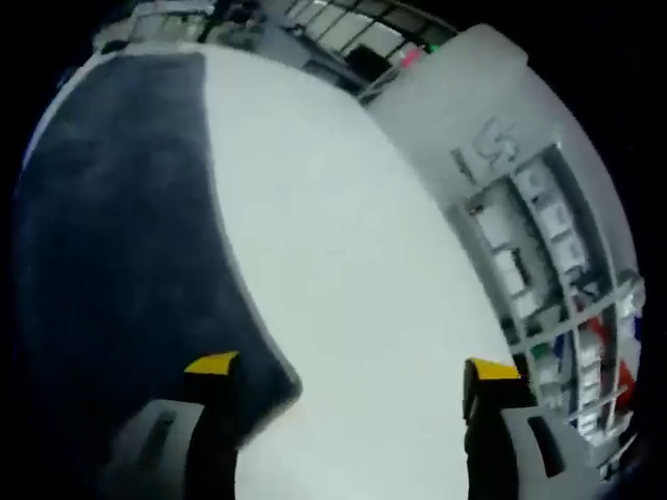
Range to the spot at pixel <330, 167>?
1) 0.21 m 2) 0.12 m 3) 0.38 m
3
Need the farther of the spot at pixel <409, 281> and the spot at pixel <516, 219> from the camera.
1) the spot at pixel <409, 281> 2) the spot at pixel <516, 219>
2
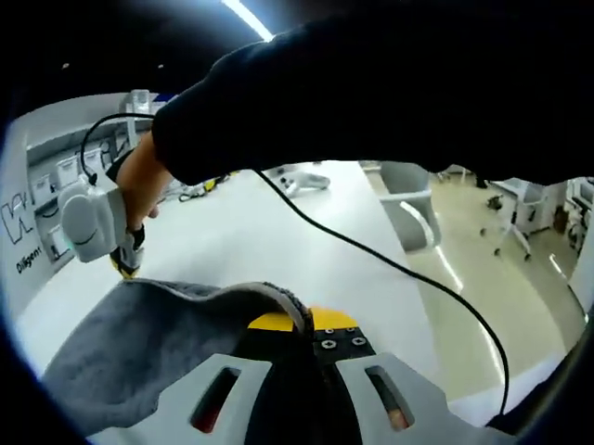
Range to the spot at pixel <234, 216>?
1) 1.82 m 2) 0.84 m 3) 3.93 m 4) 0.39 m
4
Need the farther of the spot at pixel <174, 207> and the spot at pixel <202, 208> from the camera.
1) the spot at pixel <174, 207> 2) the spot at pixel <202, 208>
1
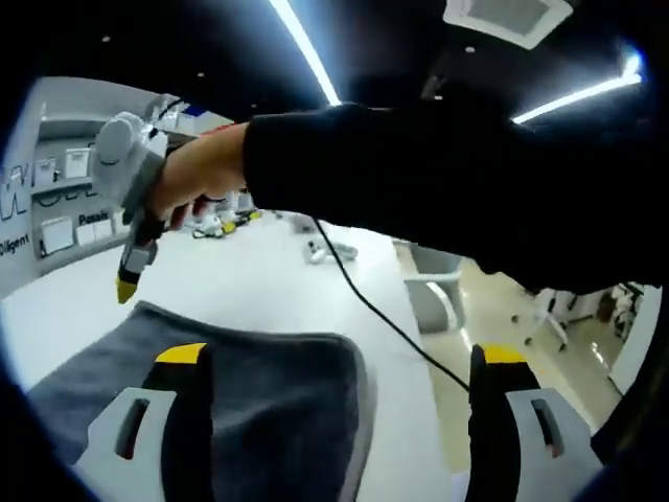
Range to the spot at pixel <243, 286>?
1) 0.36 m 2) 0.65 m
1
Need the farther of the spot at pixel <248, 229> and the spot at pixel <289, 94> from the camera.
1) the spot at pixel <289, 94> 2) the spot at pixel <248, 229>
1
